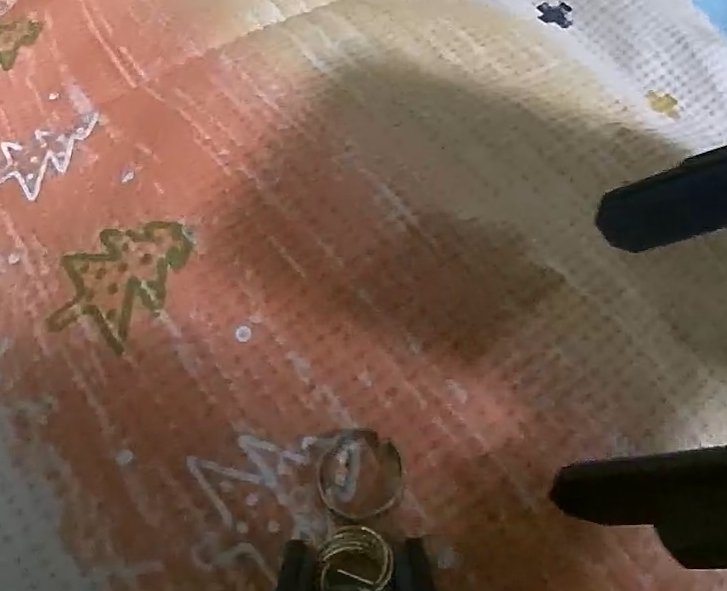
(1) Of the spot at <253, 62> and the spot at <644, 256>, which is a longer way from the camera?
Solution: spot at <253, 62>
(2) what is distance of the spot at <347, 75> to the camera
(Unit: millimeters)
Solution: 193
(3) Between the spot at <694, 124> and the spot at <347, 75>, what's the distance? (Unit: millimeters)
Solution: 123
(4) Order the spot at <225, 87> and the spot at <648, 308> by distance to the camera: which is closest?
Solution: spot at <648, 308>
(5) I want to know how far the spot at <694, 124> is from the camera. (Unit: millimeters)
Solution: 194
